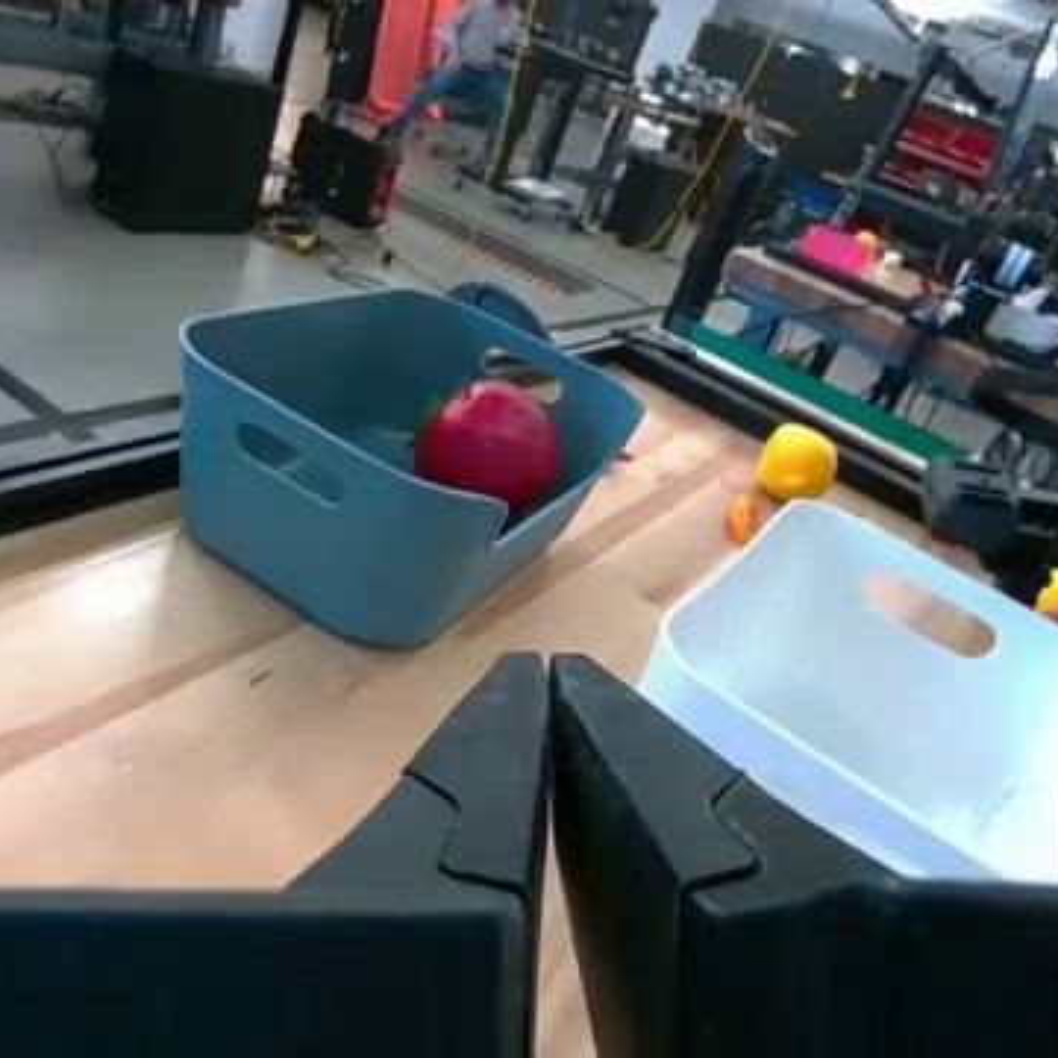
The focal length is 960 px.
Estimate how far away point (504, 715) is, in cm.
8.6
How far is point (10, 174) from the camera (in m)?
3.600
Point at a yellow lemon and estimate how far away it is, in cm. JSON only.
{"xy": [797, 465], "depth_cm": 62.4}
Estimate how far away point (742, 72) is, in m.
4.097
